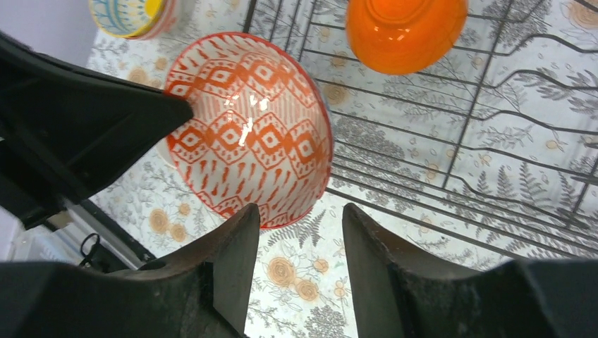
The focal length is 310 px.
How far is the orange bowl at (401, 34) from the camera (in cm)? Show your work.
Physical size ≈ 10.2 cm
Opposite edges: (348, 37), (458, 37)
Apparent size = 458 - 348 = 110 px
Distance = focal length * physical size / apparent size = 310 * 10.2 / 110 = 28.7 cm
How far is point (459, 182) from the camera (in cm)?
32.1
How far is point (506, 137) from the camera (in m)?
0.303
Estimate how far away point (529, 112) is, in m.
0.295
